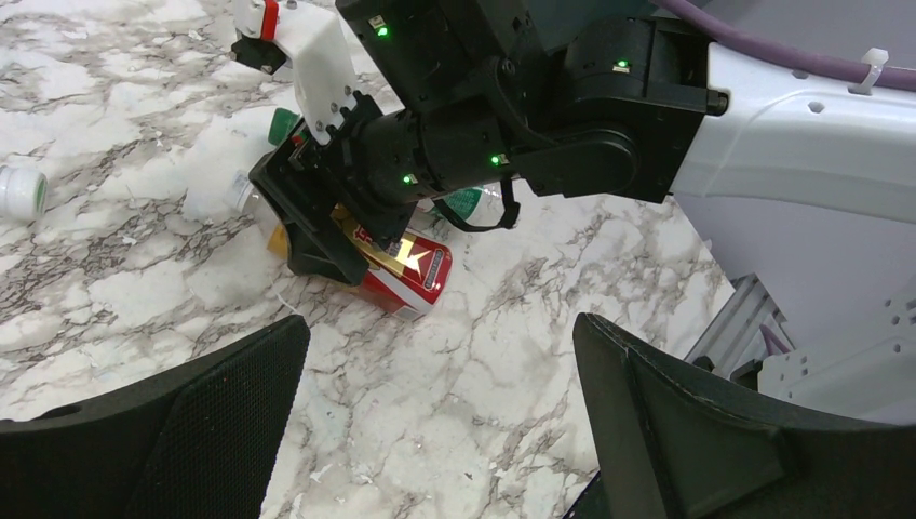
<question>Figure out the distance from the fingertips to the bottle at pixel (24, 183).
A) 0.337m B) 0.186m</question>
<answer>A) 0.337m</answer>
